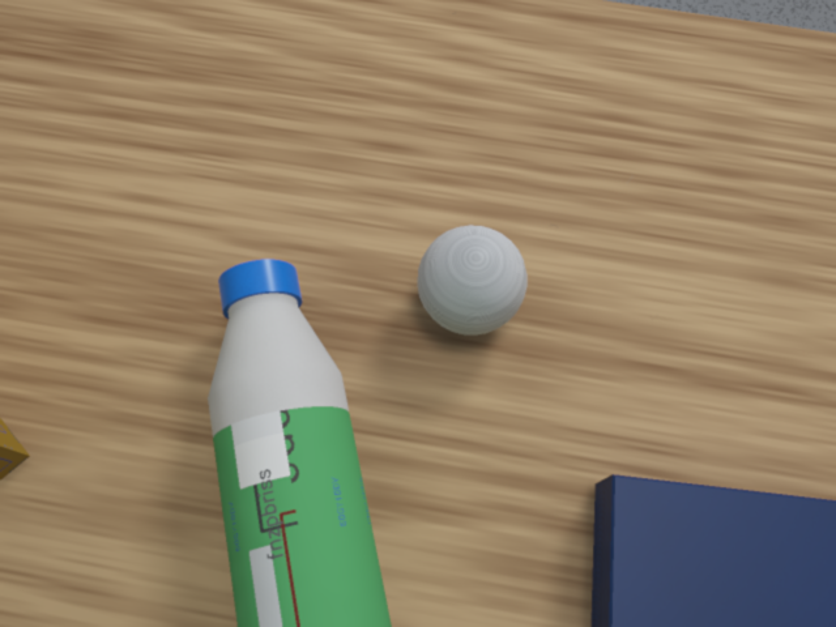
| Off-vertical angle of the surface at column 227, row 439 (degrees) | 48 degrees |
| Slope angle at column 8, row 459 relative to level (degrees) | 90 degrees |
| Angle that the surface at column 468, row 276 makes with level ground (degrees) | 21 degrees |
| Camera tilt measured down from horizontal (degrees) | 70 degrees |
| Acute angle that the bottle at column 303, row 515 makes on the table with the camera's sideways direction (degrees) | 77 degrees |
